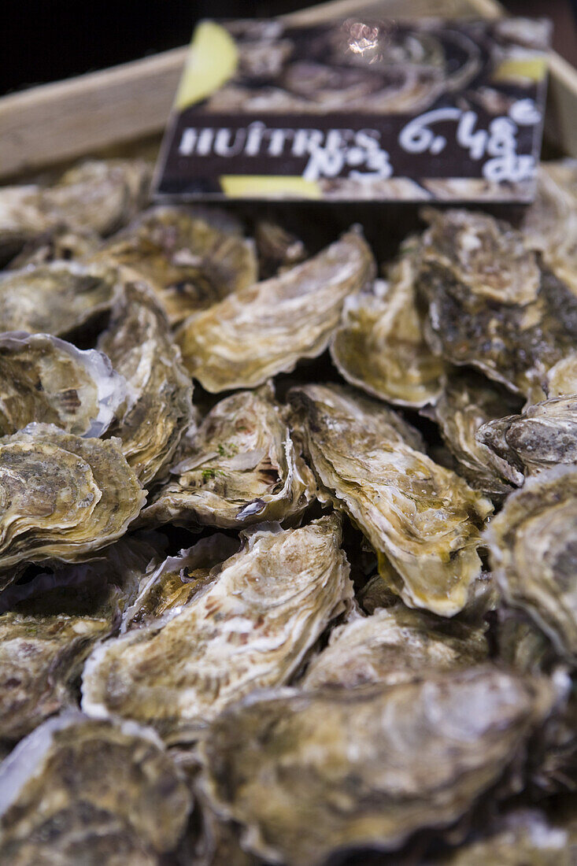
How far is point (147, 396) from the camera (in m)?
0.424
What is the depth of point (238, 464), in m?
0.403
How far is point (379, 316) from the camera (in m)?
0.451
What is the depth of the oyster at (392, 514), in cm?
39.1
